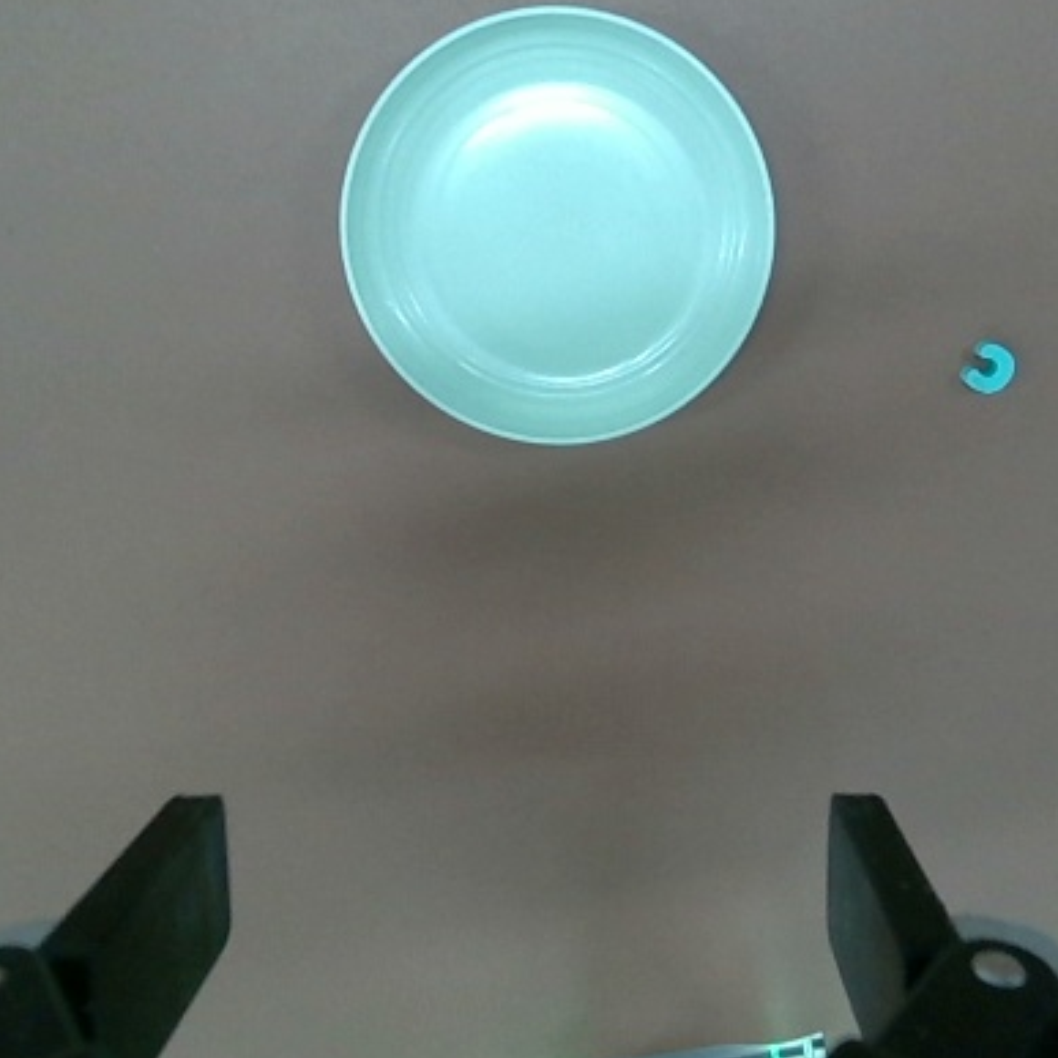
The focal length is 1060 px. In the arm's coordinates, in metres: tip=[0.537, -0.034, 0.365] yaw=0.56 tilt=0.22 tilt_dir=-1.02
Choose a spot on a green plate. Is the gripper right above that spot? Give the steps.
Green plate: at (561, 217)
Where the gripper would land: (575, 319)
Offset right in the picture ≈ -0.006 m
Offset up in the picture ≈ 0.049 m
Picture right, in the arm's axes = (cos(yaw), sin(yaw)) = (cos(0.56), sin(0.56)) = (0.847, 0.531)
Picture up, in the arm's axes = (-sin(yaw), cos(yaw)) = (-0.531, 0.847)
Move = offset right · picture right + offset up · picture up = -0.006 · (0.847, 0.531) + 0.049 · (-0.531, 0.847) = (-0.031, 0.038) m
Goal = tip + move = (0.537, -0.034) + (-0.031, 0.038) = (0.506, 0.004) m
Length of the move = √((-0.031)² + 0.038²) = 0.049 m
Lined up (within 0.02 m)? 0.049 ≥ 0.02, so no
